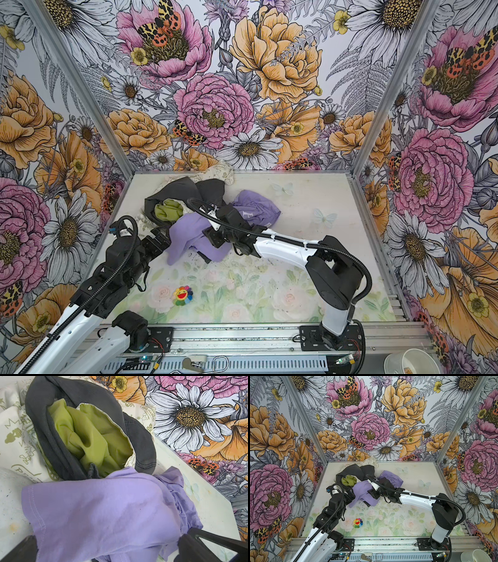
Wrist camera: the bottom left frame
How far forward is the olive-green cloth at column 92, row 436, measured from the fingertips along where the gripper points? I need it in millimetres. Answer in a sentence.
Along the gripper's pointing direction, the olive-green cloth at column 92, row 436 lies ahead of the fingertips by 161 mm.
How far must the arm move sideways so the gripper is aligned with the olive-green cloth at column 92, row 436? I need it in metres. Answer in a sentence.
The off-center distance of the olive-green cloth at column 92, row 436 from the gripper centerline is 0.023 m to the left.
